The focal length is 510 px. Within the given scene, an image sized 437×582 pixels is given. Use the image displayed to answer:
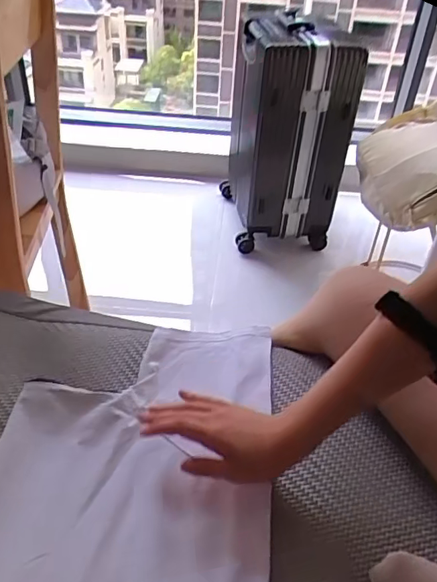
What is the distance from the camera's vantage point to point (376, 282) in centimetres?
65.6

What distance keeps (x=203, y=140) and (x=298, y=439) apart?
6.397ft

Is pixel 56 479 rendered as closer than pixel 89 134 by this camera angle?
Yes

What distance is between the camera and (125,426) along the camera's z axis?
0.549 meters

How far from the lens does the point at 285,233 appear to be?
66.62 inches

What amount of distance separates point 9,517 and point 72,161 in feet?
6.181

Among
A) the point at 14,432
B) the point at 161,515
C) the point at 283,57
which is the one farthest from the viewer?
the point at 283,57

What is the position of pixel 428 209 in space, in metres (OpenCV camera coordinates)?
(0.476, -0.185, 1.163)

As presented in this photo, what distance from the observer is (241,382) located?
609 mm

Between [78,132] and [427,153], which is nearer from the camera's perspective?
[427,153]

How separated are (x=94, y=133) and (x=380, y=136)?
1.399 metres

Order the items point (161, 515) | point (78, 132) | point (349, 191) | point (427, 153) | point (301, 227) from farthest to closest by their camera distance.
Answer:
1. point (78, 132)
2. point (349, 191)
3. point (301, 227)
4. point (427, 153)
5. point (161, 515)

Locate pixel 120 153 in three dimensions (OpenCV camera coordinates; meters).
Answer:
(-0.411, -0.574, 2.145)

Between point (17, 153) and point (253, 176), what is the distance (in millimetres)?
875

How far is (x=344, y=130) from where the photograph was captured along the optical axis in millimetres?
1459

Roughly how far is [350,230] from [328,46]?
75.0 centimetres

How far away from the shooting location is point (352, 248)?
1.970 m

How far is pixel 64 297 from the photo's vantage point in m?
1.745

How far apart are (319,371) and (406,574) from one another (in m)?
0.252

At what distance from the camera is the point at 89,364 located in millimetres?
627

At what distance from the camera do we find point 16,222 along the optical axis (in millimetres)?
913

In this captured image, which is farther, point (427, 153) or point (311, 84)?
point (311, 84)

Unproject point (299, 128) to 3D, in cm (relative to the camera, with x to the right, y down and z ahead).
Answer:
(23.1, -46.3, 147.1)
